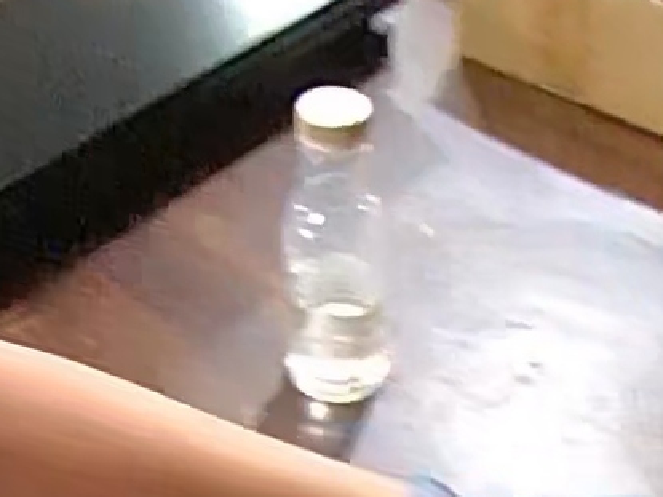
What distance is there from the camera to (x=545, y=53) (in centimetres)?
102.5

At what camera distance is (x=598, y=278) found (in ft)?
2.517

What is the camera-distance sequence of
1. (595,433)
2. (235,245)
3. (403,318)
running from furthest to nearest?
1. (235,245)
2. (403,318)
3. (595,433)

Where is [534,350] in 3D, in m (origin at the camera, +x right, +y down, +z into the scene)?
(0.137, 0.069, 0.718)

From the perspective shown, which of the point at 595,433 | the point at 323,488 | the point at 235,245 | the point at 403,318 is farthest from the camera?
the point at 235,245

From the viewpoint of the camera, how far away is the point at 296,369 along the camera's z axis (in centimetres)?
70.0

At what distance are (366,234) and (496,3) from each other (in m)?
0.330

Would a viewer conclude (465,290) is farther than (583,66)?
No

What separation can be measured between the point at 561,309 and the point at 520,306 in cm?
2.9

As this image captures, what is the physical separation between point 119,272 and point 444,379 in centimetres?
25.7

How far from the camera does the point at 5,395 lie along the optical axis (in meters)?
0.401

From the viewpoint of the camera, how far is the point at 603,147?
3.011ft

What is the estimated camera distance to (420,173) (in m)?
0.869

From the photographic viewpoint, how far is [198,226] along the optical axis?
0.822 metres

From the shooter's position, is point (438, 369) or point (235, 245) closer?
point (438, 369)

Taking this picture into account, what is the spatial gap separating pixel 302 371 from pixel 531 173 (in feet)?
0.956

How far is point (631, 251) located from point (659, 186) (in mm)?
123

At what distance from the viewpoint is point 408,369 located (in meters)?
0.704

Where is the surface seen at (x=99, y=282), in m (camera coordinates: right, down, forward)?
(-0.169, 0.024, 0.773)

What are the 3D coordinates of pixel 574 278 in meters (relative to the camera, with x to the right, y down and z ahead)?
(0.174, 0.022, 0.762)

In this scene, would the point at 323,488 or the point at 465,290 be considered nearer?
the point at 323,488

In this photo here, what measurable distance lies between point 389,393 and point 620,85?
1.509ft

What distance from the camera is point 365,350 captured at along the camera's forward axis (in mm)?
682
